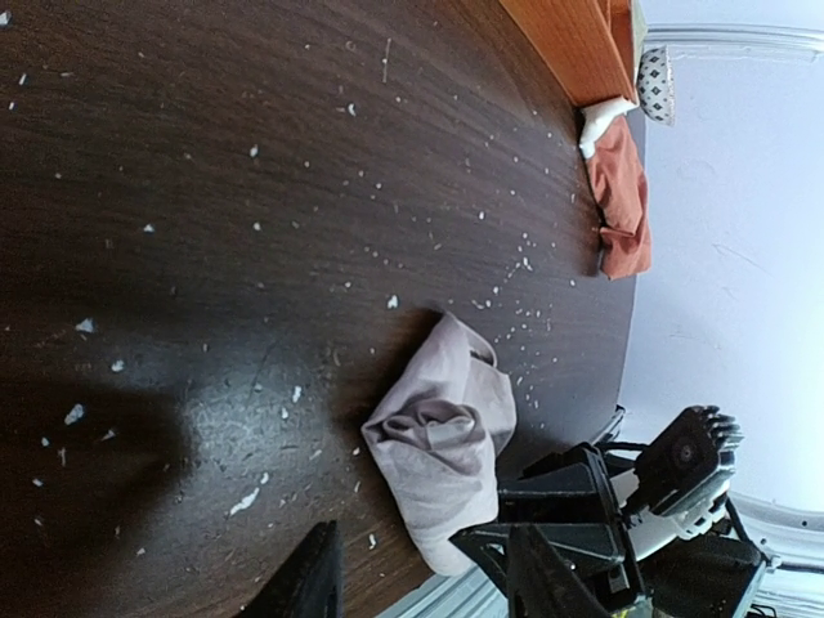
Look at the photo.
(1) How far in front of the end effector tip, along its axis, is the cloth at (435, 434)? (in inches) Write numbers in words.
Solution: two inches
